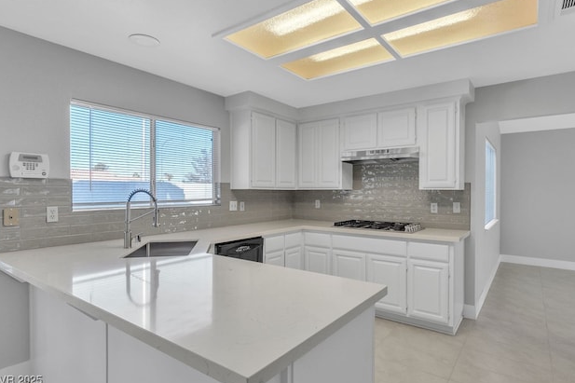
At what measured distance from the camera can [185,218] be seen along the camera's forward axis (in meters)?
3.31

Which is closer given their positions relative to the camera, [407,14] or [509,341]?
[407,14]

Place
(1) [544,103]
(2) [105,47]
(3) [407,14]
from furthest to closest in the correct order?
(1) [544,103] → (2) [105,47] → (3) [407,14]

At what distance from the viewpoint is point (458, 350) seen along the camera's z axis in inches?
105

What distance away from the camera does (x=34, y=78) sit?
2.28m

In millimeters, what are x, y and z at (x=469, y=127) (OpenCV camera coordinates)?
(1875, -663, 3331)

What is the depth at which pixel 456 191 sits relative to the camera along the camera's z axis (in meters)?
3.46

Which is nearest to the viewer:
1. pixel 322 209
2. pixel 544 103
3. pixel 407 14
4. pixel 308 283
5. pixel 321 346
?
pixel 321 346

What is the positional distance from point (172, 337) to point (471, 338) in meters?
2.93

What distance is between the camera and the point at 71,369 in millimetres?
1647

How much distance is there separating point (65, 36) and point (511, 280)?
19.2 ft

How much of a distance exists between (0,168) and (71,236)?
0.64 meters

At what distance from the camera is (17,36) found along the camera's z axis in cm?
220

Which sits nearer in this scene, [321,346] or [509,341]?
[321,346]

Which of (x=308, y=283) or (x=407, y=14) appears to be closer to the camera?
(x=308, y=283)

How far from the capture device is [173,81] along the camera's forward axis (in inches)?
126

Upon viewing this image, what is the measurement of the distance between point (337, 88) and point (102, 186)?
2.43 m

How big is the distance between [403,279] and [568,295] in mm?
2553

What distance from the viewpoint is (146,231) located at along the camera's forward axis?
296 cm

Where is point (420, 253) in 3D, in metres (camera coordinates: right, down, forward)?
(1.26, 0.58, 3.05)

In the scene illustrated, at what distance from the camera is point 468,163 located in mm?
3338

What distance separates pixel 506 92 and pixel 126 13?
3.32 metres

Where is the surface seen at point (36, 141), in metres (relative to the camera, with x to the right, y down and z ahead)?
(-1.77, -0.36, 2.29)
